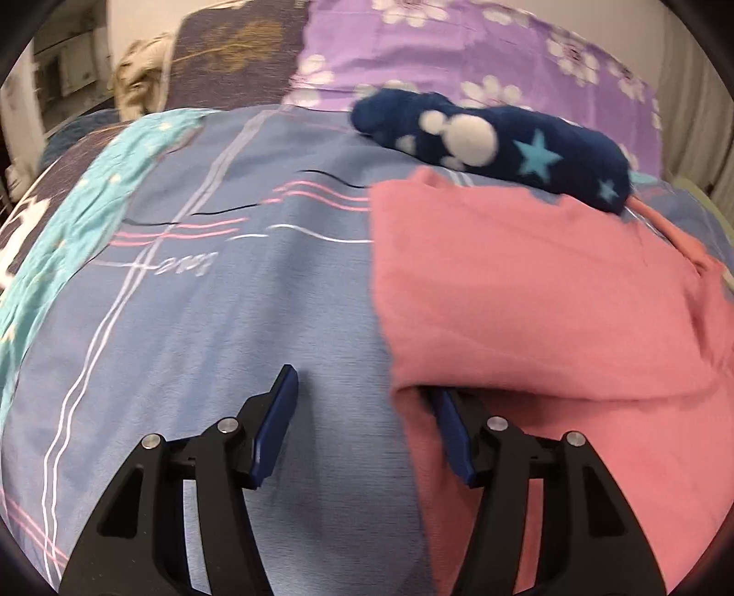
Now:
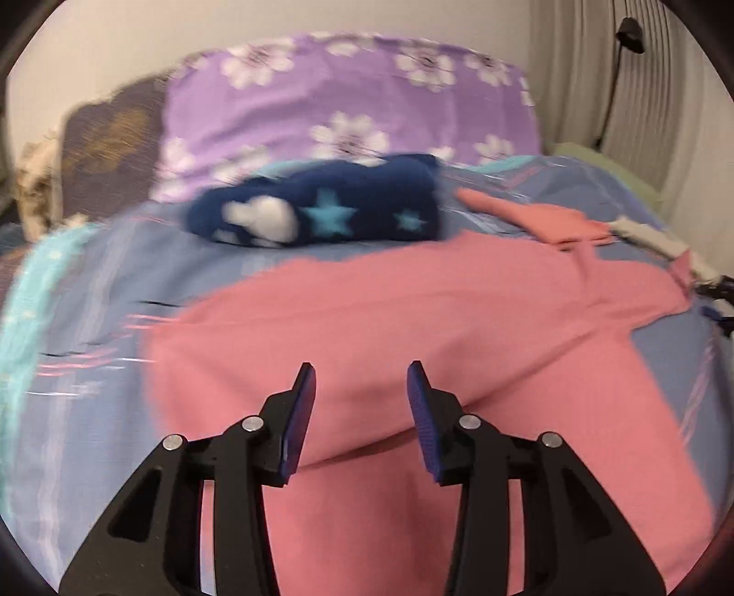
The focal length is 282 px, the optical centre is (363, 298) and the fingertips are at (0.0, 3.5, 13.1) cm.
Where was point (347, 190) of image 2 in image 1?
[554, 137]
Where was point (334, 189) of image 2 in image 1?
[542, 131]
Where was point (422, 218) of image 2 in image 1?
[615, 191]
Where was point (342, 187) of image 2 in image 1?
[550, 133]
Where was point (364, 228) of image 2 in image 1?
[564, 179]
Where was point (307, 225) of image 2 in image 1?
[510, 157]
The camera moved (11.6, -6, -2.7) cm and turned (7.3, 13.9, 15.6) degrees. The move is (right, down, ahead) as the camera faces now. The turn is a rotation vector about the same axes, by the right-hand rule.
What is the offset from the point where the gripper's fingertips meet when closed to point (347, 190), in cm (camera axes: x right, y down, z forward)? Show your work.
Match in image 1: (554, 137)
Lens distortion: too large to triangulate
Estimated depth ≈ 29.4 cm
Right of the camera ≈ -1.9 cm
Down from the camera ≈ -11.8 cm
Offset = (right, down, depth) − fingertips = (-1.9, -11.8, 29.4) − (0.0, 3.5, 13.1) = (-1.9, -15.3, 16.3) cm
Between the fingers? no
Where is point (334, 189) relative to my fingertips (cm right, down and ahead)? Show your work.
Match in image 1: (542, 131)
Lens distortion: too large to triangulate
Estimated depth ≈ 29.6 cm
Right of the camera ≈ -3.3 cm
Down from the camera ≈ -12.1 cm
Offset = (right, down, depth) − fingertips = (-3.3, -12.1, 29.6) − (0.0, 3.5, 13.1) = (-3.3, -15.6, 16.5) cm
Between the fingers? no
